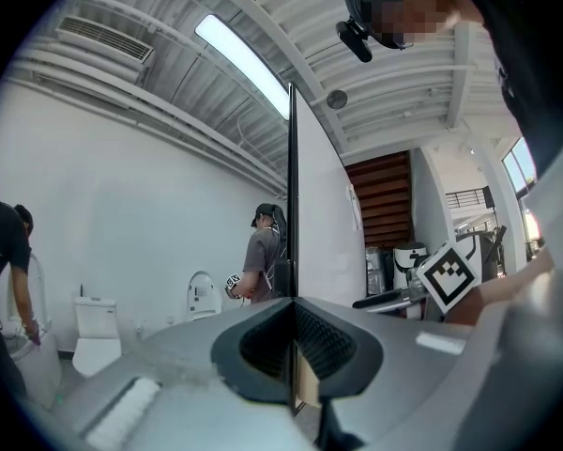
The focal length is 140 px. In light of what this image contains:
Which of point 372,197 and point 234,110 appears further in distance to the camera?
point 372,197

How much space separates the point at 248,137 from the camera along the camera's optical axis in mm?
1866

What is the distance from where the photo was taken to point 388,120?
126.8cm

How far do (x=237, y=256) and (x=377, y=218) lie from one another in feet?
9.66

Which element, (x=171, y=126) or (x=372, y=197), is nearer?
(x=171, y=126)

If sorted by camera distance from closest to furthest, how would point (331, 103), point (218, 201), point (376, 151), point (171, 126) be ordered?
point (331, 103), point (171, 126), point (376, 151), point (218, 201)

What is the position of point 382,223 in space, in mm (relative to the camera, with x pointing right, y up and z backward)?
(2211, 45, -2701)

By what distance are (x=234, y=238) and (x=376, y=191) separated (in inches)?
101.73

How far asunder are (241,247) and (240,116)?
74.10 inches

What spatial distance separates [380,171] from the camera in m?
2.01

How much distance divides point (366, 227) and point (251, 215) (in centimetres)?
261.4

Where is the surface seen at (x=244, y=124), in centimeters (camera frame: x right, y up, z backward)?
(-50.8, 135.9, -163.7)

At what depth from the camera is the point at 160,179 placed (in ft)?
4.49

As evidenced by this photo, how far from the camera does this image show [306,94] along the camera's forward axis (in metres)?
1.16

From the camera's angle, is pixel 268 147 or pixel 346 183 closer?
pixel 346 183

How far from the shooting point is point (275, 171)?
8.612ft

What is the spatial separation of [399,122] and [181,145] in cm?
296.1

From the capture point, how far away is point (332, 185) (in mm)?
482

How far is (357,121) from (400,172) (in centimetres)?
121.2

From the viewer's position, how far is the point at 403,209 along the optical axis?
7.791 ft

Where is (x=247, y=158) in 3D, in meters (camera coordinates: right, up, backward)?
(-0.528, 1.025, -2.012)

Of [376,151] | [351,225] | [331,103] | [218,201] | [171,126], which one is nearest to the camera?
[351,225]

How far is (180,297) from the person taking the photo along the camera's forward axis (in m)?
1.32
